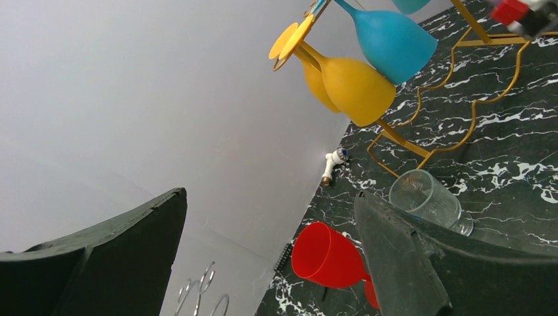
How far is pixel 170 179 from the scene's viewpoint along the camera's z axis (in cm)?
64.0

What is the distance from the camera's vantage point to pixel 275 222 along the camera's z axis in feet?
2.440

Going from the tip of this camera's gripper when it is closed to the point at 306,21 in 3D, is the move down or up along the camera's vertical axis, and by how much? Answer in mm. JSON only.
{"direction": "up", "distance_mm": 212}

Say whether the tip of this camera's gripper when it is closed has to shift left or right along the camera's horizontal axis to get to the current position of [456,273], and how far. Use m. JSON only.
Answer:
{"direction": "right", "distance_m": 0.046}

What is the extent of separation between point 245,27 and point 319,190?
46.7 cm

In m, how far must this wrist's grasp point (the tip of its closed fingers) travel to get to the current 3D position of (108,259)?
0.083

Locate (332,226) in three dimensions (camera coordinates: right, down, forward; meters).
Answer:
(0.136, 0.151, 0.656)

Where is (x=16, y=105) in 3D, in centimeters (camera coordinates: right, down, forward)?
(-48.7, -10.5, 53.0)

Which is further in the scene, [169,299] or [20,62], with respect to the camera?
[169,299]

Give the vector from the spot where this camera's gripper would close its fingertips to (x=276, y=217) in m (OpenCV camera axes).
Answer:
(0.008, 0.131, 0.596)

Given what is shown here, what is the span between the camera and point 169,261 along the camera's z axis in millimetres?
126

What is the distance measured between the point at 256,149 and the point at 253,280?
33.3 centimetres

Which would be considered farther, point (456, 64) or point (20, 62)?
point (456, 64)

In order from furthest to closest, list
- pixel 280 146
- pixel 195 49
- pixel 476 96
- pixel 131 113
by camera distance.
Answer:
pixel 280 146
pixel 195 49
pixel 131 113
pixel 476 96

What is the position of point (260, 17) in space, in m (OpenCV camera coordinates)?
(-0.035, -0.371, 0.734)

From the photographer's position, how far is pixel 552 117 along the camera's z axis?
0.402 metres

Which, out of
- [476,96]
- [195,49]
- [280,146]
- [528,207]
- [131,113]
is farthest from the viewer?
[280,146]

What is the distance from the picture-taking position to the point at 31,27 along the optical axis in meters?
0.538

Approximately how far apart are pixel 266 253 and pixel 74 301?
0.698 m

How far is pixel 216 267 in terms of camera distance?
679 mm

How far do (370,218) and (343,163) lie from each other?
0.647m

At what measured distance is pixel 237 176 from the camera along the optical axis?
705 millimetres

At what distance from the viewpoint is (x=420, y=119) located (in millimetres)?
613

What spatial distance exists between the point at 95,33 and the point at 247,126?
0.376m

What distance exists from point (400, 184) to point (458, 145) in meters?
0.164

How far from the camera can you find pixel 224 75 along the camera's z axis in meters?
0.694

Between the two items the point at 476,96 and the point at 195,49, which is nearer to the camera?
the point at 476,96
